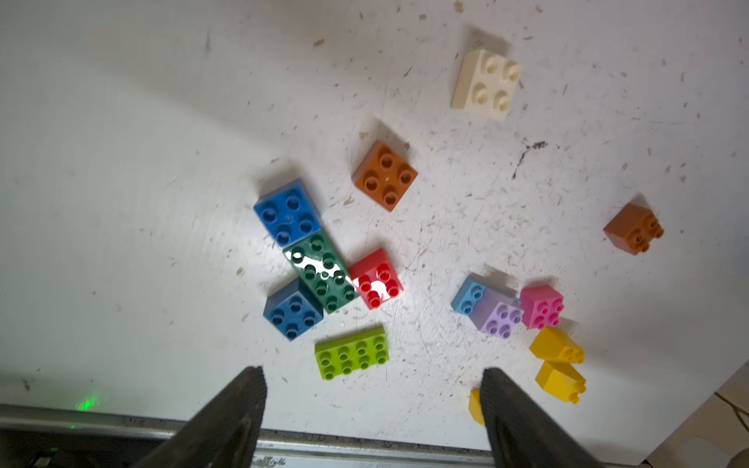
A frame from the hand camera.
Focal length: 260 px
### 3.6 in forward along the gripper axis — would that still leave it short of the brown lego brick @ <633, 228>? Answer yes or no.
Yes

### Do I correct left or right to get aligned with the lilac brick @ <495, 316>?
right

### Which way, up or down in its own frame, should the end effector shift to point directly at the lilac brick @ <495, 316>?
down

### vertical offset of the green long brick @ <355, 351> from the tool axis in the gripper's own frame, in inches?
4.0 down

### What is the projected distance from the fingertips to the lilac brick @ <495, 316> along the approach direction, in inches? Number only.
4.2

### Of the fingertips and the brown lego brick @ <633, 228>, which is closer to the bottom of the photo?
The fingertips

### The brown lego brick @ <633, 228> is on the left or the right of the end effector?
right

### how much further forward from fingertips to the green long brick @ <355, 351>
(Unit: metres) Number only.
0.098

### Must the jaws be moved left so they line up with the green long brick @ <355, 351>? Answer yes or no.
Yes

